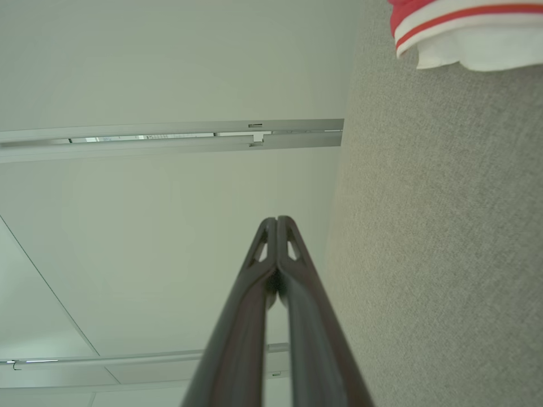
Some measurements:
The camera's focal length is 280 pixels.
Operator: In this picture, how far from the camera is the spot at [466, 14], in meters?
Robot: 0.120
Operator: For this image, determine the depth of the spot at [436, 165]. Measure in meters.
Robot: 0.189
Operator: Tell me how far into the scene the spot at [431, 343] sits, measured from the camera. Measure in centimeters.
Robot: 20.5
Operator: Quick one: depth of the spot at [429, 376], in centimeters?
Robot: 20.9
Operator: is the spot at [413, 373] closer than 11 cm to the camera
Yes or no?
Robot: No
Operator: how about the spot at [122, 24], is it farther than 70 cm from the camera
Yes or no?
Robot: No
